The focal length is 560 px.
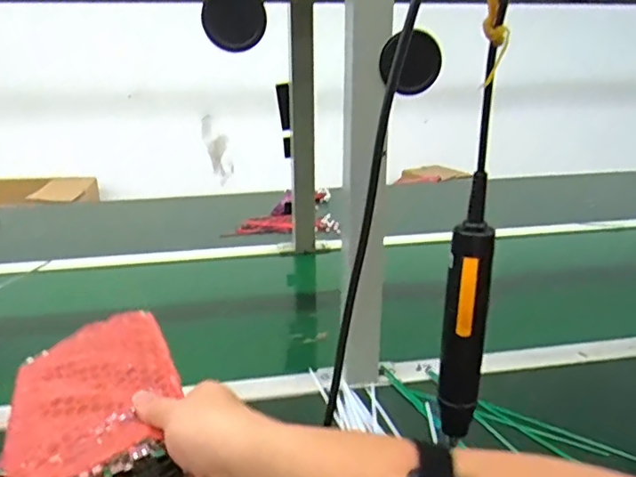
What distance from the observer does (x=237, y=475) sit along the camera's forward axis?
340mm

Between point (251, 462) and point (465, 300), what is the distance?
0.641ft

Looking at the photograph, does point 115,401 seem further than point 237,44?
No

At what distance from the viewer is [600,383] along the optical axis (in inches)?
27.40

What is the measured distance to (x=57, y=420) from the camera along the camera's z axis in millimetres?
434

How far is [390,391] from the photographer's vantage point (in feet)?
2.239

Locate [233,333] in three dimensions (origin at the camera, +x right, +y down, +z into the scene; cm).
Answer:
(-14.0, 15.7, 93.1)

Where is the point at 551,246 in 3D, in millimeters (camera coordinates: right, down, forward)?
(492, 18, 1189)

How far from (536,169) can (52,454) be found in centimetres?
258.1

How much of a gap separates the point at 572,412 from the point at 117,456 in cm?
52.8

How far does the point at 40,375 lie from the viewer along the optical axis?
1.661 feet

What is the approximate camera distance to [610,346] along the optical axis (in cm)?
75.5

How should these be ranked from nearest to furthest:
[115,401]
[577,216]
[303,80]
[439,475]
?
[439,475], [115,401], [303,80], [577,216]

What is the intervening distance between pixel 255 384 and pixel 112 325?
0.202m

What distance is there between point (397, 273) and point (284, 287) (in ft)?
0.791

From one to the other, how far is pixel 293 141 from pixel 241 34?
500 mm

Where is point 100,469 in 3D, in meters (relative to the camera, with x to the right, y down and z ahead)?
(-0.148, 0.157, 0.383)

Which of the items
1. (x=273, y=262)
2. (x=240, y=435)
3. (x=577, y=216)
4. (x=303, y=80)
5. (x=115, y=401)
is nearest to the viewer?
(x=240, y=435)

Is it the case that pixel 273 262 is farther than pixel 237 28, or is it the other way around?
pixel 273 262

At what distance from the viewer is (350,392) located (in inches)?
26.51

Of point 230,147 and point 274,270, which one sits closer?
point 274,270

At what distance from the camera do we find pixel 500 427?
2.020 feet

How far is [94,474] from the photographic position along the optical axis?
383 mm
